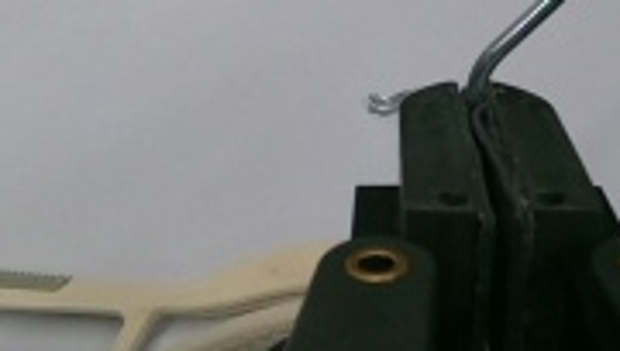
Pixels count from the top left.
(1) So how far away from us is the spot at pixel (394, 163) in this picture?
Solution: Estimated at 11 in.
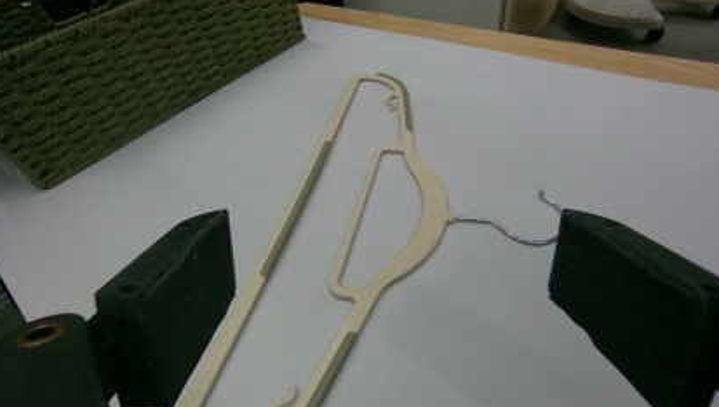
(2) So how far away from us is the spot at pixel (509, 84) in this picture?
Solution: Estimated at 15 in.
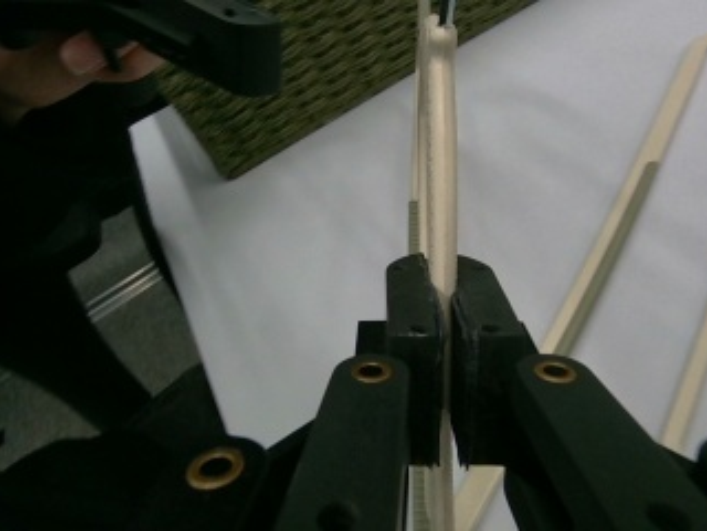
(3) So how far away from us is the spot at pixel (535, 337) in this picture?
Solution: Estimated at 8 in.
